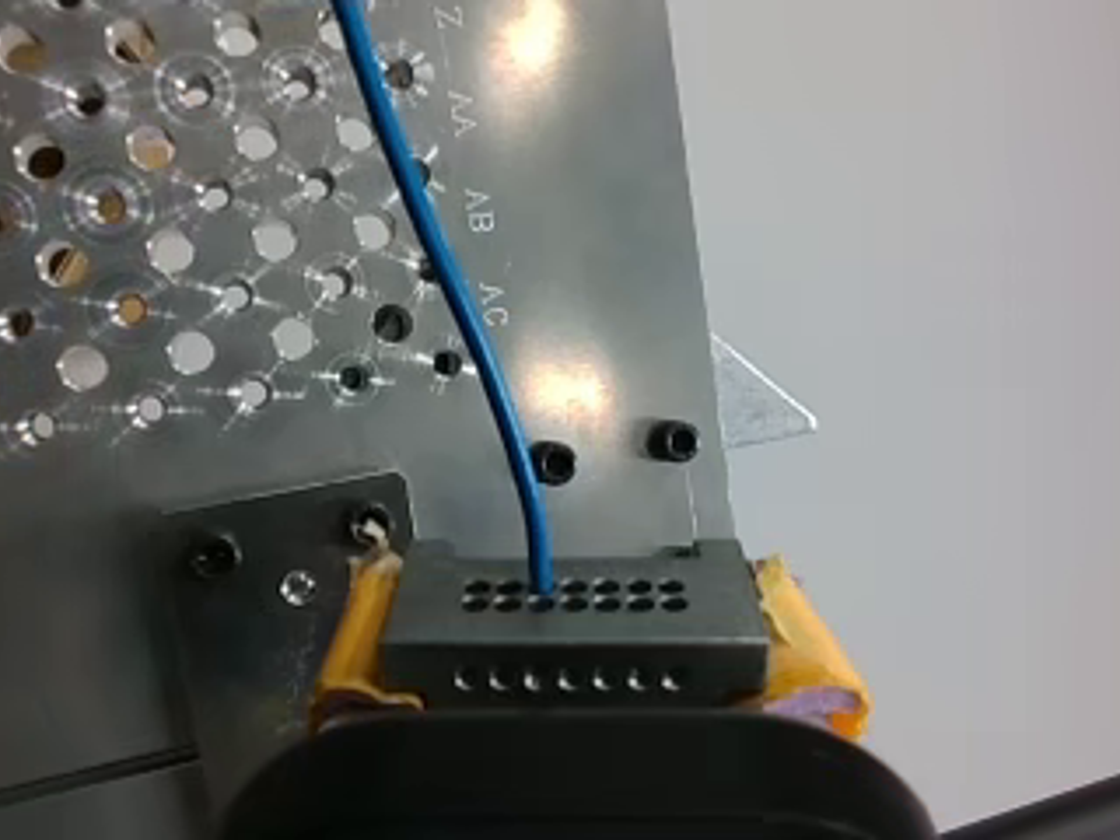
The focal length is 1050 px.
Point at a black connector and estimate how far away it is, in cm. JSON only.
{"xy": [575, 614], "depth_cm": 11.1}
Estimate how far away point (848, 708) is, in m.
0.11
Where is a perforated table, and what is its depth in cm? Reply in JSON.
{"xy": [22, 225], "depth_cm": 20.0}
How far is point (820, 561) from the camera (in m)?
0.30
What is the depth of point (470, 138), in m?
0.22
